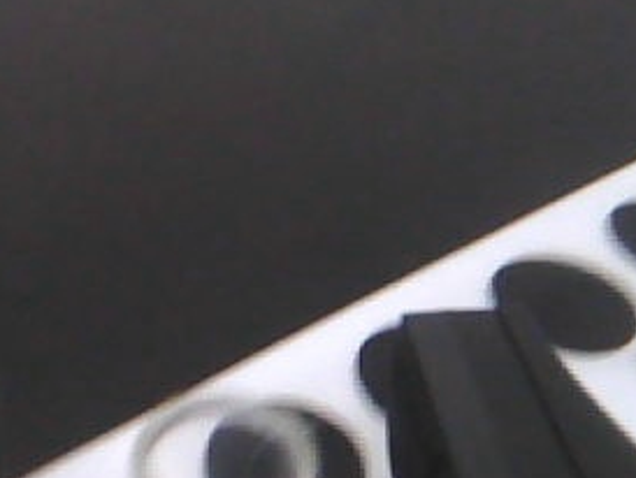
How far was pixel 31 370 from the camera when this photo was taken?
302 mm

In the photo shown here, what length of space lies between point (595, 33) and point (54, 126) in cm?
20.9

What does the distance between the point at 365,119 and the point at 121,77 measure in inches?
3.53

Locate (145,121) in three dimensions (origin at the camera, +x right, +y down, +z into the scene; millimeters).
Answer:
(-59, -40, 389)

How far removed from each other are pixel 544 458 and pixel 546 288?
109 millimetres

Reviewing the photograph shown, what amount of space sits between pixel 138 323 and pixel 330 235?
68mm

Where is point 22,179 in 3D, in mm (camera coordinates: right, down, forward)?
(-95, -18, 361)

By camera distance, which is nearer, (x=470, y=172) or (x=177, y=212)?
(x=177, y=212)

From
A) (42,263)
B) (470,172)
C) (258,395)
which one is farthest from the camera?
(470,172)

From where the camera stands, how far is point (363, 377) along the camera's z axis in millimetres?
184

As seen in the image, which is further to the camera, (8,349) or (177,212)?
(177,212)

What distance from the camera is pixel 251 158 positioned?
377 millimetres

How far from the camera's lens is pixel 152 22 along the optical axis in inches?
17.21

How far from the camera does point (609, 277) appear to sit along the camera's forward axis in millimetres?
205

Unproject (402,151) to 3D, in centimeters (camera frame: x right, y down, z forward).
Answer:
(2.8, -2.9, 38.5)

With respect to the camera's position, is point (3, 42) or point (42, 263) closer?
point (42, 263)

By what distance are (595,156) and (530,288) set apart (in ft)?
0.65

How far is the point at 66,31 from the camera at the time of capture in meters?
0.43

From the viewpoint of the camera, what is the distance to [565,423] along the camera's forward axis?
99mm

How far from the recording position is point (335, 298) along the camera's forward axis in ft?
1.09

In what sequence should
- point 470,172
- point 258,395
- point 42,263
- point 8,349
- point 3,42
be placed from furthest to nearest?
point 3,42, point 470,172, point 42,263, point 8,349, point 258,395

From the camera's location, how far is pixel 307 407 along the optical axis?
0.586 feet
